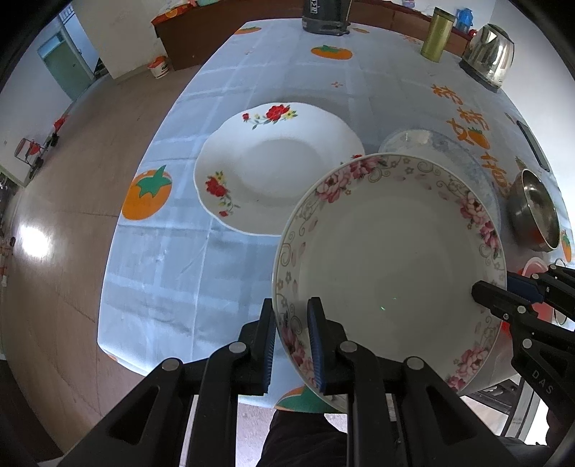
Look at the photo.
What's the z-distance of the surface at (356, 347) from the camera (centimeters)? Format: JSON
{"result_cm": 7.5}

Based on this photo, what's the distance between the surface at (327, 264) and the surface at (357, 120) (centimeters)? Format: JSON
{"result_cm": 23.0}

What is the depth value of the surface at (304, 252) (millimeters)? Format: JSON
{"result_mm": 133}

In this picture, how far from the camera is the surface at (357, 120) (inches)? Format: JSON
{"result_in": 10.1}

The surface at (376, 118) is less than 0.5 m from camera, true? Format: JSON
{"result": true}

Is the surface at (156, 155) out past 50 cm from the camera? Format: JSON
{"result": false}

